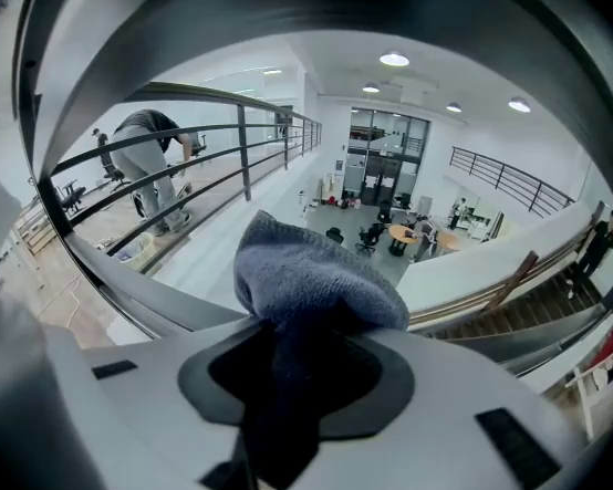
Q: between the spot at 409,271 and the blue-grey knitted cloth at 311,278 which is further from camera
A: the spot at 409,271
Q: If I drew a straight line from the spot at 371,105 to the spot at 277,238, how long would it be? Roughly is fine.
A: 7.91 meters
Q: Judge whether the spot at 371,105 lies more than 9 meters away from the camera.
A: no
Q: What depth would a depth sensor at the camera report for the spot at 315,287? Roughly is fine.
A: 0.09 meters
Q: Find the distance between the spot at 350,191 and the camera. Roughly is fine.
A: 7.36 meters
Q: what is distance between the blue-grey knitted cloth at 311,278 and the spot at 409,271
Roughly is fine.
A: 2.43 meters
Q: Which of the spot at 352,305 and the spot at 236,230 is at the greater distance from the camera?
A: the spot at 236,230
